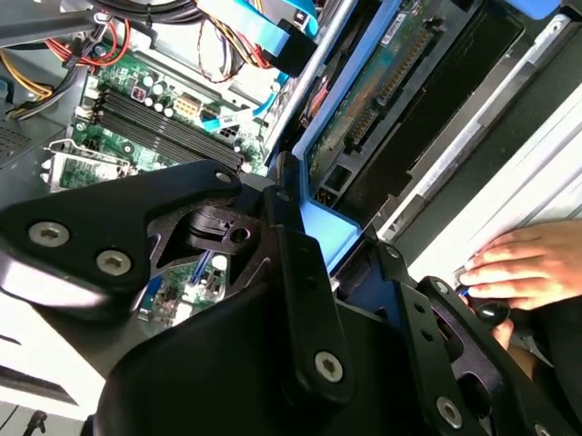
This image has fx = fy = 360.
farther from lens, pixel <299, 186> or pixel <461, 177> - pixel <461, 177>
farther from lens, pixel <329, 409> or pixel <151, 214> - pixel <151, 214>
farther from lens, pixel <98, 87> or pixel <523, 421> - pixel <98, 87>
pixel <521, 232> depth - 39.4 cm
